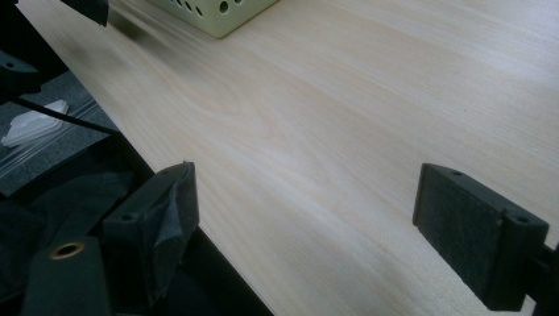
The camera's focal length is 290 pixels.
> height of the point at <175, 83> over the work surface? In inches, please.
Its height is 0.0 inches.
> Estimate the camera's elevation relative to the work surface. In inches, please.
The camera is at 5.4 inches.
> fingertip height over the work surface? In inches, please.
The drop is 1.5 inches.
